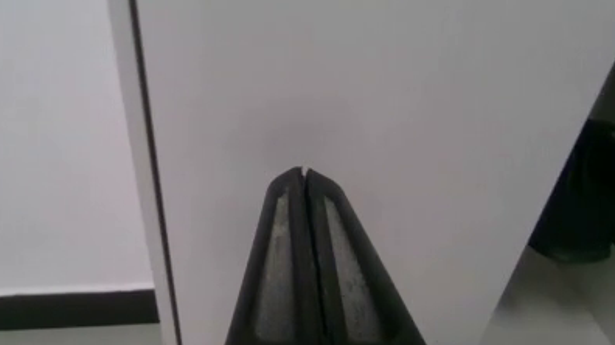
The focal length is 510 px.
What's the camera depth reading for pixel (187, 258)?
27.1 centimeters
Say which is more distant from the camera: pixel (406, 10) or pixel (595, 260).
pixel (595, 260)
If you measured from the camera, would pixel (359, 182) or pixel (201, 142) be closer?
pixel (201, 142)
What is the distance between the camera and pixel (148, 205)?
25.0 centimeters
